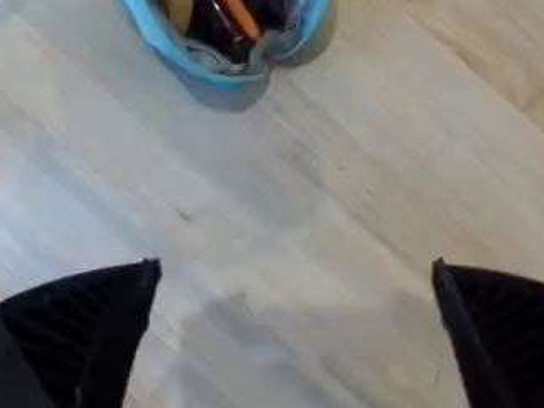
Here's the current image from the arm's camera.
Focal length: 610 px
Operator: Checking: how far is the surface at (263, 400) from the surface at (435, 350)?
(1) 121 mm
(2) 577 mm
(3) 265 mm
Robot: (1) 121 mm
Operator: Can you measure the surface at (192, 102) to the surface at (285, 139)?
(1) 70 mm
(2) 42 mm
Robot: (1) 70 mm
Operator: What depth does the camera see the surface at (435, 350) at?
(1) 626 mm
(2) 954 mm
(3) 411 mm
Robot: (3) 411 mm
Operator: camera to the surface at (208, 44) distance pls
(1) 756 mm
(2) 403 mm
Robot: (2) 403 mm
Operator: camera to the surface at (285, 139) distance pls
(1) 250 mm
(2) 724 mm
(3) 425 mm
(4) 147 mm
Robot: (3) 425 mm
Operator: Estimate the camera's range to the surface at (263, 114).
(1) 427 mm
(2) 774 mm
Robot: (1) 427 mm
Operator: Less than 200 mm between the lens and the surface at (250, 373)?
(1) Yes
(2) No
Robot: (2) No
